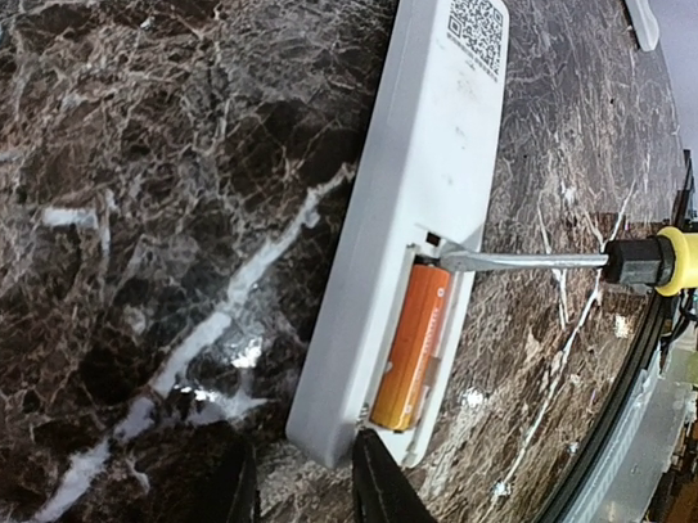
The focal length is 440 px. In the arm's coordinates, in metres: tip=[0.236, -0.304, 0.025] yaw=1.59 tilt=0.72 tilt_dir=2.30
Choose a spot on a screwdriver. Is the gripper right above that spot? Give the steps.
Screwdriver: at (674, 260)
Where the gripper would land: (306, 450)
Offset right in the image ≈ 0.079 m
Offset up in the image ≈ 0.040 m
Image right, in the arm's axes = (cos(yaw), sin(yaw)) = (cos(1.59), sin(1.59)) = (-0.019, 1.000)
Image up, in the arm's axes = (-sin(yaw), cos(yaw)) = (-1.000, -0.019)
Move = offset right * image right + offset up * image up = 0.079 * (-0.019, 1.000) + 0.040 * (-1.000, -0.019) = (-0.042, 0.078) m
New position = tip + move = (0.236, -0.304) + (-0.042, 0.078) = (0.194, -0.226) m
Distance to move = sqrt((-0.042)^2 + 0.078^2) = 0.089 m
Lined up (within 0.02 m)? 0.089 >= 0.02, so no
